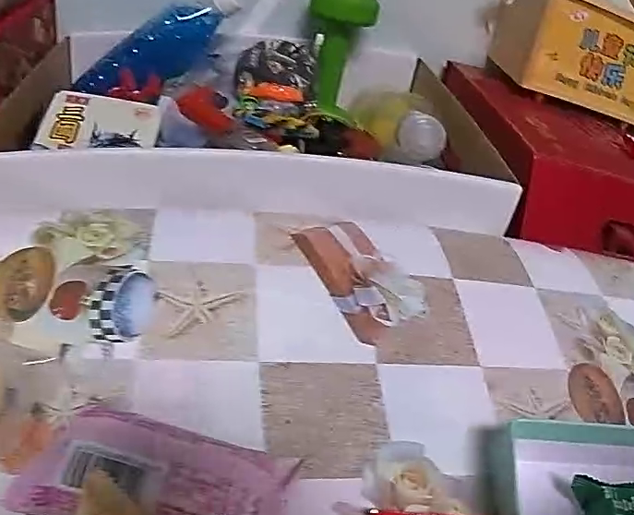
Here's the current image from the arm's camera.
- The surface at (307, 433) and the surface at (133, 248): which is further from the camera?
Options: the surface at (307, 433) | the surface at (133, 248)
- the surface at (133, 248)
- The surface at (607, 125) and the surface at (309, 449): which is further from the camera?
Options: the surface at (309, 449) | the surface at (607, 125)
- the surface at (607, 125)
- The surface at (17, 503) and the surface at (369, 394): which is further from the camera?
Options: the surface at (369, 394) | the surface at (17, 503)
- the surface at (369, 394)
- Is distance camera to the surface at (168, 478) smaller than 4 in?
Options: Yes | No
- No
